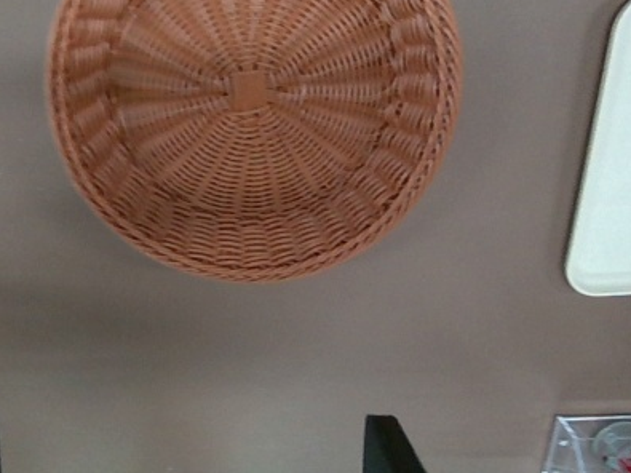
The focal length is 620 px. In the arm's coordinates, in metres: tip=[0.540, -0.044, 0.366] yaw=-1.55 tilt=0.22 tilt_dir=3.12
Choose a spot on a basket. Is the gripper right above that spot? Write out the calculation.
Basket: pixel (256, 74)
Where the gripper would land: (218, 122)
Error right in the image ≈ 0.030 m
Error up in the image ≈ 0.037 m
Image right, in the arm's axes = (cos(yaw), sin(yaw)) = (cos(-1.55), sin(-1.55)) = (0.021, -1.000)
Image up, in the arm's axes = (-sin(yaw), cos(yaw)) = (1.000, 0.021)
Move = error right · image right + error up · image up = 0.030 · (0.021, -1.000) + 0.037 · (1.000, 0.021) = (0.038, -0.029) m
Target = tip + move = (0.540, -0.044) + (0.038, -0.029) = (0.578, -0.073) m
Distance to move = √(0.038² + (-0.029)²) = 0.048 m
Lined up (within 0.02 m)? 0.048 ≥ 0.02, so no
